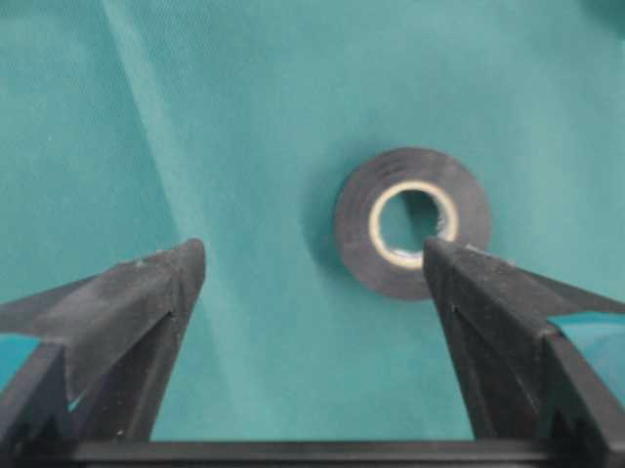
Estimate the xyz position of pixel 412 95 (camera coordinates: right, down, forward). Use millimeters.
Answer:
(49, -60, 277)

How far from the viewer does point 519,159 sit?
0.917 ft

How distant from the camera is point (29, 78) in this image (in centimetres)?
27.3

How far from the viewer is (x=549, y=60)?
0.902ft

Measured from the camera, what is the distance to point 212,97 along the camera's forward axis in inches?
10.86

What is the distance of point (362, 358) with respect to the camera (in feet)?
0.95

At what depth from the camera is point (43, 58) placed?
0.27 meters

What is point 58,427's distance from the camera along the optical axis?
0.310 feet

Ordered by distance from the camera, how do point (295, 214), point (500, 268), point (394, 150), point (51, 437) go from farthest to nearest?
point (295, 214)
point (394, 150)
point (500, 268)
point (51, 437)

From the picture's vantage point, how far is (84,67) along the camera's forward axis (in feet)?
0.90

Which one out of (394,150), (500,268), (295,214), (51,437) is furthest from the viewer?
(295,214)

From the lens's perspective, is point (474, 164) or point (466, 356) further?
point (474, 164)

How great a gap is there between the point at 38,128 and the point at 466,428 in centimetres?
24.0

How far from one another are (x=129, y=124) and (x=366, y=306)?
135mm

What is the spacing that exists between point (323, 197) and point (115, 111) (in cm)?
10.0

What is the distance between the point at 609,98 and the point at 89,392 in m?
0.25

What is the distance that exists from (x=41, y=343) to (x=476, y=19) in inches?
9.46

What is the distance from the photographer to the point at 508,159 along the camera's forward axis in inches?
11.01

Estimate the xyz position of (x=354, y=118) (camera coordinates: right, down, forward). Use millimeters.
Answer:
(23, -50, 278)

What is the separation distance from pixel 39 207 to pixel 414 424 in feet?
0.66

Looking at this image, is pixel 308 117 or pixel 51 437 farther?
pixel 308 117

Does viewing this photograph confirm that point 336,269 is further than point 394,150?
Yes

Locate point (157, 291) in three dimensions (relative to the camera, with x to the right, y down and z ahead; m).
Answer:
(-0.031, 0.013, 0.134)
